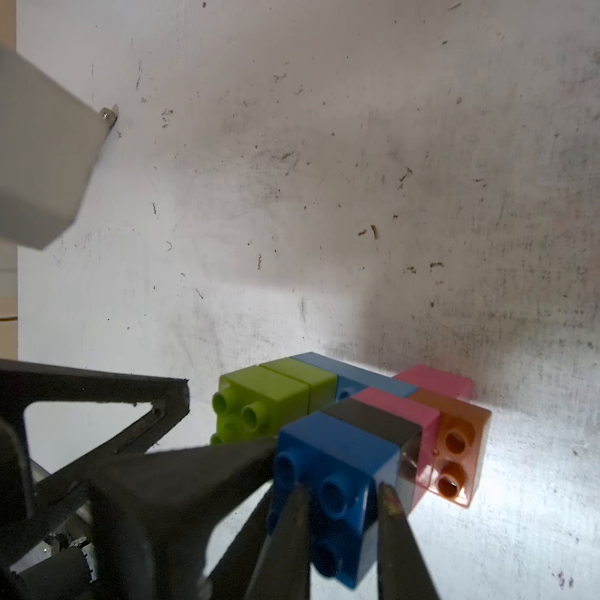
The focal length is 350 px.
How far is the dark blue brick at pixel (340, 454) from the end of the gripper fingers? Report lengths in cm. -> 1.4
